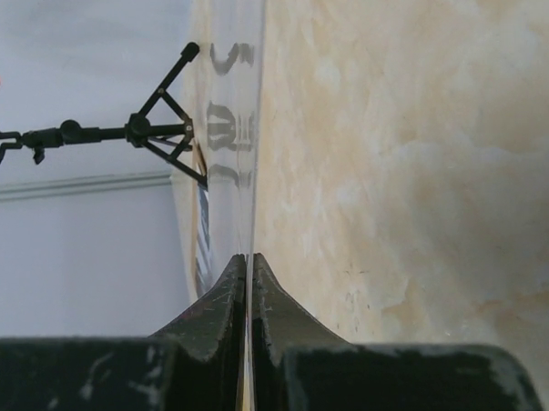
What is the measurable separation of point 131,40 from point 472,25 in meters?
0.566

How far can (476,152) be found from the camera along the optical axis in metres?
0.110

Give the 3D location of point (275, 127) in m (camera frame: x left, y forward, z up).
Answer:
(0.000, 0.256, 0.050)

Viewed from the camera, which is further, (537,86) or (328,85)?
(328,85)

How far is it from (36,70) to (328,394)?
2.301 feet

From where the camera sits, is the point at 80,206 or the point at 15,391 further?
the point at 80,206

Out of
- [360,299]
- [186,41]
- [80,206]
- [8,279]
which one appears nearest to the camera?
[360,299]

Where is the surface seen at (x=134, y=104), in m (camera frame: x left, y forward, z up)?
(0.258, 0.713, 0.187)

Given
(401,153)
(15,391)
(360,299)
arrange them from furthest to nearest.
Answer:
(360,299) → (401,153) → (15,391)

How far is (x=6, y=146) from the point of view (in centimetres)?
42.8

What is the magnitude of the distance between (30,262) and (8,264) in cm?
4.6

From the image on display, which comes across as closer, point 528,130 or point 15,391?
point 15,391

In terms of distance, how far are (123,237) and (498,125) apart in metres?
0.970

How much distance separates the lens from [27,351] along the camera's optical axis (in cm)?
3.2

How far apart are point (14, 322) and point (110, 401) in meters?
1.015

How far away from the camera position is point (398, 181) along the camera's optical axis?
0.144 meters

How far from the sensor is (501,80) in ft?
0.332

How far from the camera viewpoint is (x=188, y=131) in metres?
0.486

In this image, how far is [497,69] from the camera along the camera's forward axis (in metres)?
0.101

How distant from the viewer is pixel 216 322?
83 millimetres

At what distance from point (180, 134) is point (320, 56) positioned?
13.12 inches

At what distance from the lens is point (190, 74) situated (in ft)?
1.756

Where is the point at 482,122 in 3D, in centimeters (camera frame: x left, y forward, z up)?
(-5.6, 10.8, 2.2)
